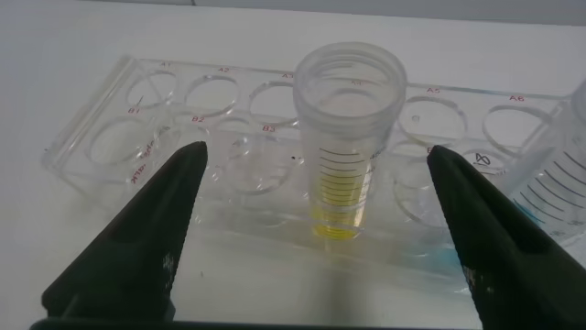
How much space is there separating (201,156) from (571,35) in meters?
0.318

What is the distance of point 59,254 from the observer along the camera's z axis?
0.183 metres

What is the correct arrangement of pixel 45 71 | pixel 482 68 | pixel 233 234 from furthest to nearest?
pixel 45 71, pixel 482 68, pixel 233 234

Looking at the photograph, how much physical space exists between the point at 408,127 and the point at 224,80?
152mm

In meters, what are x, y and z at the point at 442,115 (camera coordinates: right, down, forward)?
(0.111, -0.038, 0.216)

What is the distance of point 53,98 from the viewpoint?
25.7 centimetres

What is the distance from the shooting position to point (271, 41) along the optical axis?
272 millimetres

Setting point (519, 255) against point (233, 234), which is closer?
point (519, 255)

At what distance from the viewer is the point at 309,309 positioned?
0.156 meters

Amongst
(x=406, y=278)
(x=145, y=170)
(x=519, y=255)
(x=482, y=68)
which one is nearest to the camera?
(x=519, y=255)

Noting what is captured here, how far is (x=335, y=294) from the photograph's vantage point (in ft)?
0.519

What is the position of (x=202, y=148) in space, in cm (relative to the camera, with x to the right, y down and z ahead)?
(-3.3, -0.8, 11.2)

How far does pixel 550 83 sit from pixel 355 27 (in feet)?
0.526

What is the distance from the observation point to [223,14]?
0.299m

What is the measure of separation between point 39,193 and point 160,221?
191mm

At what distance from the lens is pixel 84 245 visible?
0.185 metres

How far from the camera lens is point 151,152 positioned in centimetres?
21.7

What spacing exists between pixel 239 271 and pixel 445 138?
16.2 centimetres

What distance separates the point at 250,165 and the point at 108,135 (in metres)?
0.121

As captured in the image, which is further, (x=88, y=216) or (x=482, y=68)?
(x=482, y=68)

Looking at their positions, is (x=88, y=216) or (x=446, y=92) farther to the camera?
(x=446, y=92)

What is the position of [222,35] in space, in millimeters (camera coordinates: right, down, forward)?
(-65, -126, 282)

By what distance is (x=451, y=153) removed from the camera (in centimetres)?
10.6
